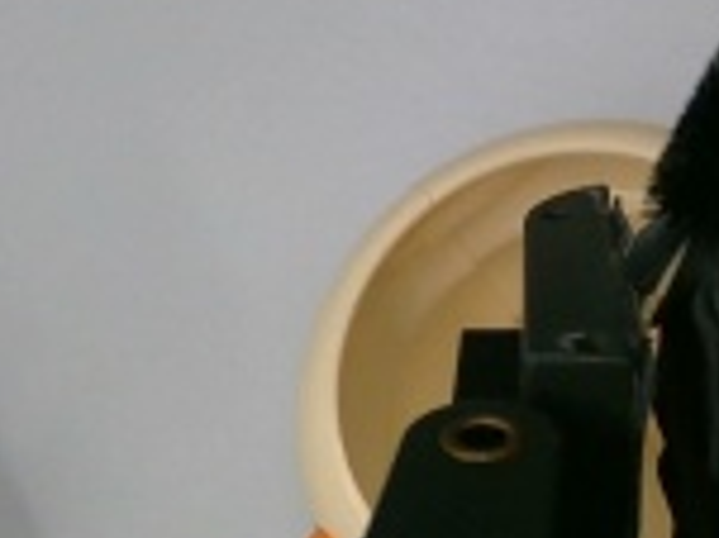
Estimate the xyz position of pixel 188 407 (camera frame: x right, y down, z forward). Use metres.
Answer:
(-0.047, 0.039, 0.312)

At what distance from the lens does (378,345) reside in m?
0.200

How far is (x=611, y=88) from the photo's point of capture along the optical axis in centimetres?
30.2

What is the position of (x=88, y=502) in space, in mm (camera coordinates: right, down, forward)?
(-74, 65, 312)

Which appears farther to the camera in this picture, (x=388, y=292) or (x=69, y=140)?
(x=69, y=140)

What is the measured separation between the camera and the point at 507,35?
12.83 inches

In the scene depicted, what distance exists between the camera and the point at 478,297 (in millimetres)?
225

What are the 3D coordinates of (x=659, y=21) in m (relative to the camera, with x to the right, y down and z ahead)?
(0.093, -0.077, 0.306)

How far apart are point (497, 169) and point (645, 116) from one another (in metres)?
0.117

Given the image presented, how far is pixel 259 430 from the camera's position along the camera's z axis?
300 millimetres

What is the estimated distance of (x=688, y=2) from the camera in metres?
0.306

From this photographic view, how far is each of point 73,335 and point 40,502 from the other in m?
0.050

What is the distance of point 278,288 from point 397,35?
0.308 ft

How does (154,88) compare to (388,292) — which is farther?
(154,88)

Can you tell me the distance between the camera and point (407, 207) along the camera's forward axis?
197 mm

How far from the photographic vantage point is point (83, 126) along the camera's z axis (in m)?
0.376

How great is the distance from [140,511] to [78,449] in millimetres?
30

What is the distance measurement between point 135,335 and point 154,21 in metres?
0.124

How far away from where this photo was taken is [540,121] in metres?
0.307

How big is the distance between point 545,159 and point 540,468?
129 mm
